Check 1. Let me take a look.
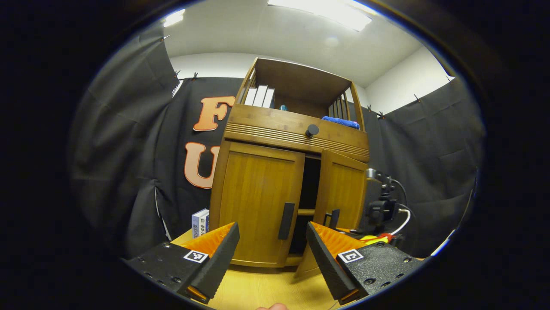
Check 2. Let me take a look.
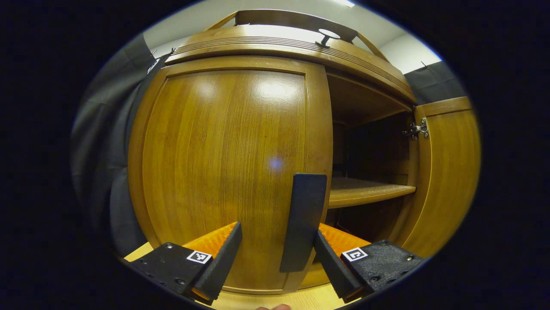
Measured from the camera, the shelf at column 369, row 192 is 20.8 cm away.
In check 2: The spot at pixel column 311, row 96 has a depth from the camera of 14.7 cm.
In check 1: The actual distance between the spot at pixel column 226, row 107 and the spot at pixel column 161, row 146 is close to 58.1 cm.
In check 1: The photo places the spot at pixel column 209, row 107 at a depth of 86.4 cm.
